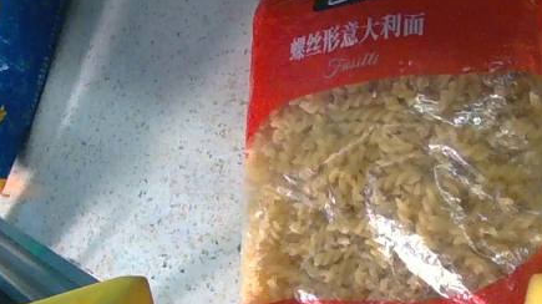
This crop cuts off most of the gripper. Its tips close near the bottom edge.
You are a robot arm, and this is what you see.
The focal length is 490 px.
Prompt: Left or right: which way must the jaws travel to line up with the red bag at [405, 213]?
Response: The red bag at [405, 213]? right.

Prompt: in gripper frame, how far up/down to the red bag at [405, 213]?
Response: Shift 6.3 cm down.

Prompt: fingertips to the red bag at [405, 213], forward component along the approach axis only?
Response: Estimated 11.0 cm.

